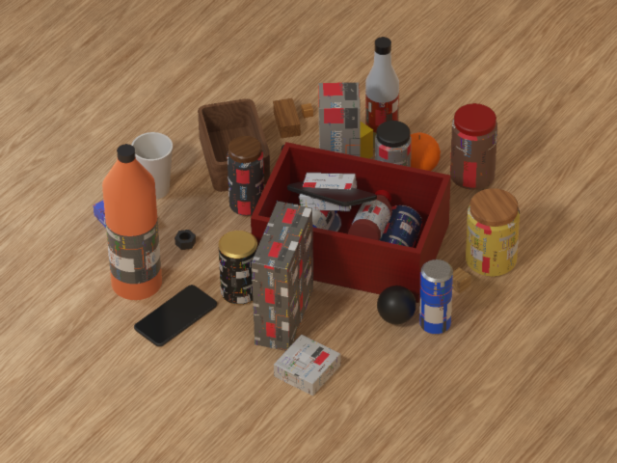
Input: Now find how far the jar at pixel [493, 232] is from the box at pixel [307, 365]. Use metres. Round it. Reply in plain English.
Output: Looks like 0.4m.
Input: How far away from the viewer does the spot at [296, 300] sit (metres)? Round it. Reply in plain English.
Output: Somewhere near 4.4m.
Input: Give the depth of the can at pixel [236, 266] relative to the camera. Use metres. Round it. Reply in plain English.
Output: About 4.4m from the camera.
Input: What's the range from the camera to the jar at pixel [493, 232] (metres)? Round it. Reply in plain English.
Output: It's roughly 4.4m from the lens.
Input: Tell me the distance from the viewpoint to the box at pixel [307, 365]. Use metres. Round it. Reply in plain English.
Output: Its depth is about 4.3m.
